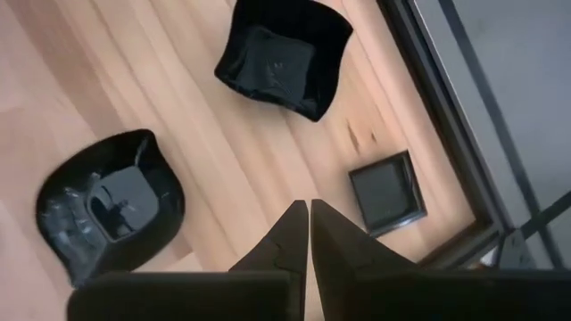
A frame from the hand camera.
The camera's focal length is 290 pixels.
the small square plate near (385, 184) depth estimate	10.1 in
the small square plate near (385, 184) physical width	2.3 in
